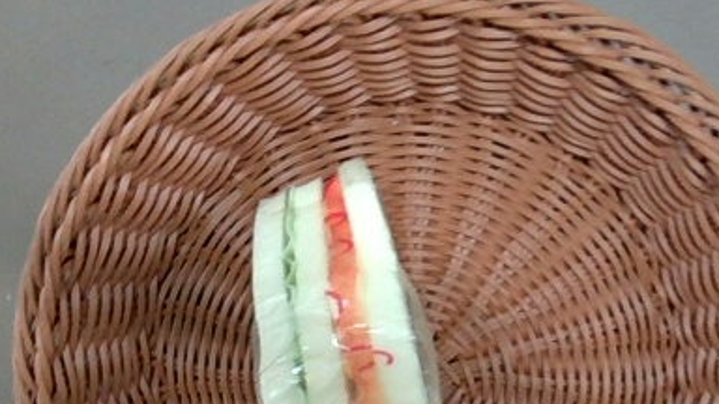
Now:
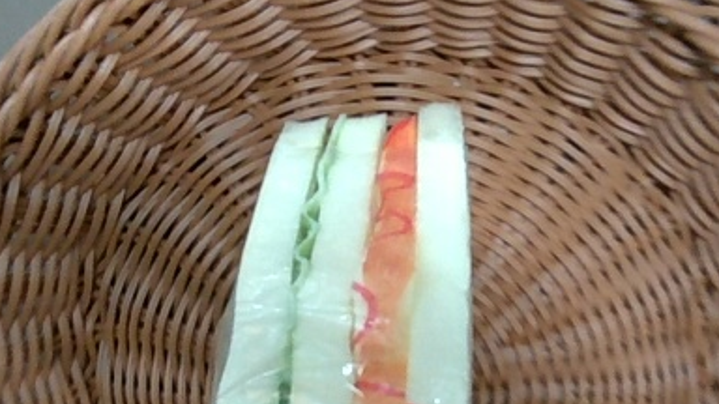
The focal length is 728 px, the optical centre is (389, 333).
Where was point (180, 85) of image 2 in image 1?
[181, 181]
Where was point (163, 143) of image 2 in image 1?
[178, 229]
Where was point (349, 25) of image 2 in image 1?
[298, 101]
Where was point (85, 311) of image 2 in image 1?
[148, 379]
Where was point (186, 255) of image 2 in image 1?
[217, 313]
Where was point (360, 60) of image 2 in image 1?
[315, 124]
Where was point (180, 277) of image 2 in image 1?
[218, 332]
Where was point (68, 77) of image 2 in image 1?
[98, 200]
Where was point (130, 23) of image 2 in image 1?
[134, 147]
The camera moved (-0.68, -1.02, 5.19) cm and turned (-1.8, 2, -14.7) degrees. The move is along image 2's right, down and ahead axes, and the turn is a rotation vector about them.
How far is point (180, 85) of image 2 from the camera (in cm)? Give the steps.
Match in image 1: (181, 181)
Lens distortion: small
Without the rotation = (181, 181) rotated by (1.8, -2, 14.7) degrees = (201, 103)
Parallax in x = 201 - 180 = 21 px
Pixels from centre = 201 - 389 = -188 px
Depth = (focal length * move right - pixels from centre * move ahead) / parallax = (728 * (-0.68) - (-188) * 5.19) / 21 = (-495.04 - (-975.72)) / 21 = 480.68 / 21 = 22.9 cm
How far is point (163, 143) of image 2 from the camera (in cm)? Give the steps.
Match in image 1: (178, 229)
Lens distortion: small
Without the rotation = (178, 229) rotated by (1.8, -2, 14.7) degrees = (186, 150)
Parallax in x = 186 - 163 = 23 px
Pixels from centre = 186 - 389 = -203 px
Depth = (focal length * move right - pixels from centre * move ahead) / parallax = (728 * (-0.68) - (-203) * 5.19) / 23 = (-495.04 - (-1053.57)) / 23 = 558.53 / 23 = 24.3 cm
